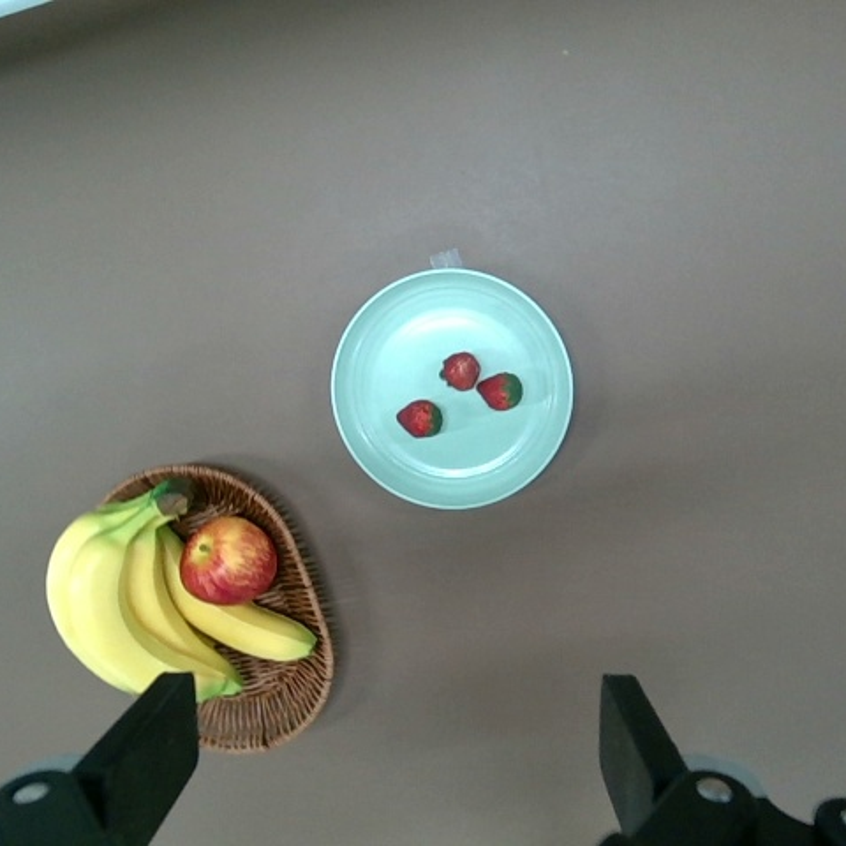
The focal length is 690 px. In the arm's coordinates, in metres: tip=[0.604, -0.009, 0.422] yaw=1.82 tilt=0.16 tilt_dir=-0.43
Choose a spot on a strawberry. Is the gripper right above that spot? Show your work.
Strawberry: pixel (503, 388)
Where the gripper would land: (481, 401)
Gap right in the image ≈ 0.018 m
Gap up in the image ≈ 0.012 m
Image right, in the arm's axes = (cos(yaw), sin(yaw)) = (cos(1.82), sin(1.82)) = (-0.247, 0.969)
Image up, in the arm's axes = (-sin(yaw), cos(yaw)) = (-0.969, -0.247)
Move = gap right * image right + gap up * image up = 0.018 * (-0.247, 0.969) + 0.012 * (-0.969, -0.247) = (-0.016, 0.014) m
Goal = tip + move = (0.604, -0.009) + (-0.016, 0.014) = (0.588, 0.005) m
Length of the move = sqrt((-0.016)^2 + 0.014^2) = 0.021 m
Lined up (within 0.02 m)? 0.021 >= 0.02, so no
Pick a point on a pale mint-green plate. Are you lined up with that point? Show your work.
Pale mint-green plate: pixel (429, 316)
Where the gripper would land: (481, 401)
Gap right in the image ≈ -0.044 m
Gap up in the image ≈ 0.068 m
Image right, in the arm's axes = (cos(yaw), sin(yaw)) = (cos(1.82), sin(1.82)) = (-0.247, 0.969)
Image up, in the arm's axes = (-sin(yaw), cos(yaw)) = (-0.969, -0.247)
Move = gap right * image right + gap up * image up = -0.044 * (-0.247, 0.969) + 0.068 * (-0.969, -0.247) = (-0.055, -0.059) m
Goal = tip + move = (0.604, -0.009) + (-0.055, -0.059) = (0.549, -0.068) m
Length of the move = sqrt((-0.055)^2 + (-0.059)^2) = 0.081 m
Lined up (within 0.02 m)? 0.081 >= 0.02, so no
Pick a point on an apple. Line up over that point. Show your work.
Apple: pixel (230, 563)
Where the gripper would land: (481, 401)
Gap right in the image ≈ -0.202 m
Gap up in the image ≈ -0.123 m
Image right, in the arm's axes = (cos(yaw), sin(yaw)) = (cos(1.82), sin(1.82)) = (-0.247, 0.969)
Image up, in the arm's axes = (-sin(yaw), cos(yaw)) = (-0.969, -0.247)
Move = gap right * image right + gap up * image up = -0.202 * (-0.247, 0.969) + (-0.123) * (-0.969, -0.247) = (0.169, -0.165) m
Goal = tip + move = (0.604, -0.009) + (0.169, -0.165) = (0.773, -0.174) m
Length of the move = sqrt(0.169^2 + (-0.165)^2) = 0.236 m
Lined up already (within 0.02 m)? 0.236 >= 0.02, so no
